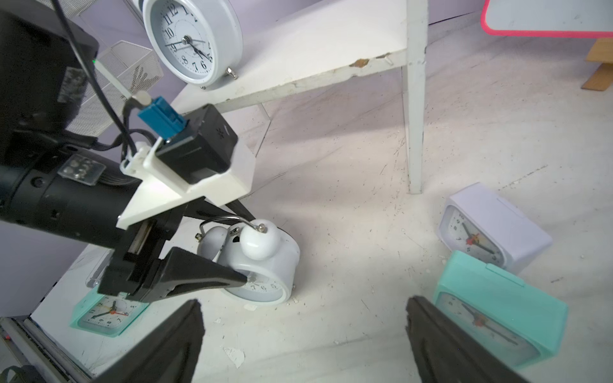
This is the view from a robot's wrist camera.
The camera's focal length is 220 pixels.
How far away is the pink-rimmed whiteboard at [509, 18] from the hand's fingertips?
42.0 centimetres.
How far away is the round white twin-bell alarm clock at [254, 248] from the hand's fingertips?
9.8 centimetres.
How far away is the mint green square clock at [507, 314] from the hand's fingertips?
13.0 centimetres.
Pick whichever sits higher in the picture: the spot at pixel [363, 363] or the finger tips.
The finger tips.
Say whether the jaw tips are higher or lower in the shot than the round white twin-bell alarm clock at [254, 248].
Lower.
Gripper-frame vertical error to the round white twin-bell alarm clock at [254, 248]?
3.7 centimetres down.
